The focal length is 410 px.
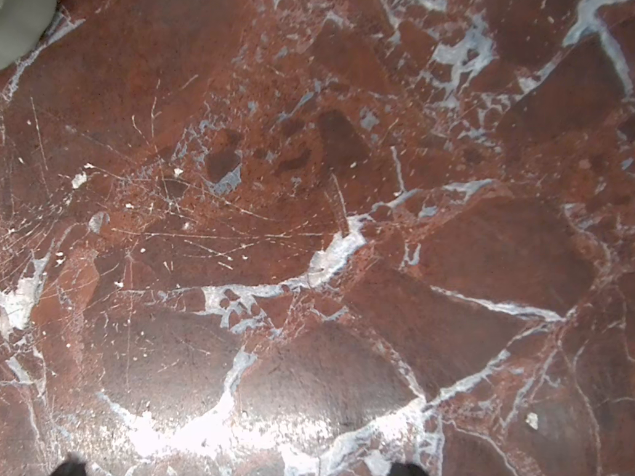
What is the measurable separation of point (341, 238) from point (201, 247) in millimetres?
68

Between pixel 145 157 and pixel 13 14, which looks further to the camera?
pixel 145 157

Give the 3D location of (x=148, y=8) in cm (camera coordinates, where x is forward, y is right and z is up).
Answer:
(18.9, -8.2, 10.4)

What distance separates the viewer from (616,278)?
21.2 cm

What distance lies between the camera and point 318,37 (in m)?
0.196

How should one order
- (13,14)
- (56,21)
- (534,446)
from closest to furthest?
1. (13,14)
2. (56,21)
3. (534,446)

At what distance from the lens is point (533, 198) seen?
207mm

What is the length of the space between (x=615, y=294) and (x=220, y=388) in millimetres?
185

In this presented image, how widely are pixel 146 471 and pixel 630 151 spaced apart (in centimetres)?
26.8

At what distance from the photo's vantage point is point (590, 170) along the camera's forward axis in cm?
20.8

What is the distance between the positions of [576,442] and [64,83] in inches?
11.52

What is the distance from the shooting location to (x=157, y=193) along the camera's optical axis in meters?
0.196

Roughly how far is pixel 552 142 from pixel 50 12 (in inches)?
9.17

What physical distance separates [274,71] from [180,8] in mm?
54

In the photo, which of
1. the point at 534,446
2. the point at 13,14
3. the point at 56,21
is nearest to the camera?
the point at 13,14

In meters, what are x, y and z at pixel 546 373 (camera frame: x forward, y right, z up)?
(0.214, 0.101, -0.058)

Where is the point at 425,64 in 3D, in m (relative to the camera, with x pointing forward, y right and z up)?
(0.200, 0.046, 0.072)

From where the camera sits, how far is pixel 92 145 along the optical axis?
192 millimetres

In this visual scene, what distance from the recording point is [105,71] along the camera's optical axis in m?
0.190

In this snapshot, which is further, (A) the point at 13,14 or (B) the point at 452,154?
(B) the point at 452,154

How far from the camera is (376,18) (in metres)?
0.197

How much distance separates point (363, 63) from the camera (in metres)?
0.198
